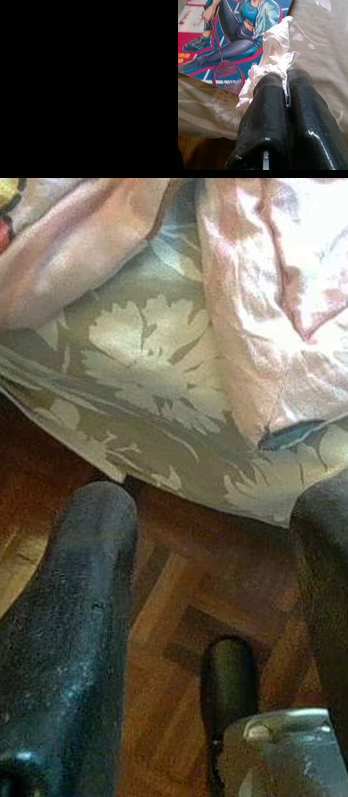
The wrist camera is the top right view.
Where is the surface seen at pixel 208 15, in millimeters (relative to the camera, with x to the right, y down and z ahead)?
(-74, -96, 242)

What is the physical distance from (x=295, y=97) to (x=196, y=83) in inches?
7.39

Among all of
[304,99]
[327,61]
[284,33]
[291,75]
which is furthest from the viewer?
[327,61]

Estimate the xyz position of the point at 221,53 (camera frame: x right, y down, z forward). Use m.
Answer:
(-0.052, -0.039, 0.225)

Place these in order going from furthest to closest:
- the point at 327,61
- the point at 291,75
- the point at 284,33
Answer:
the point at 327,61
the point at 284,33
the point at 291,75

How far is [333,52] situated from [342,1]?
0.256 ft

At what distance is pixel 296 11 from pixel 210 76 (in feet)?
0.464

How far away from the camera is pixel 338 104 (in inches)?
7.96

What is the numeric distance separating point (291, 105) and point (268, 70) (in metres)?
0.040

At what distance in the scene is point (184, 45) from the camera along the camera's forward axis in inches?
9.30

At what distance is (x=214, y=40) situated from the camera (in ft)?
0.760

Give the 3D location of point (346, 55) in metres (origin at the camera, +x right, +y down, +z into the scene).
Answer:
(0.104, -0.036, 0.207)

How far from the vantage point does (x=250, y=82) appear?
116 millimetres

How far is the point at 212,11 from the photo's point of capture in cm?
24.3

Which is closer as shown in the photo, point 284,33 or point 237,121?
point 284,33

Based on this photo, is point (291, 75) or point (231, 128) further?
point (231, 128)

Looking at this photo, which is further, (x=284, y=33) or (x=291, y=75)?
(x=284, y=33)

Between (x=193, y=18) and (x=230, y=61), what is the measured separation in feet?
0.287

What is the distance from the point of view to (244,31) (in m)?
0.227

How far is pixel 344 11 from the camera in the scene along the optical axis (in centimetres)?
22.1

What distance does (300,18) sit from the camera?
0.227 m

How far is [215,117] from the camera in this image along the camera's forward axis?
223mm
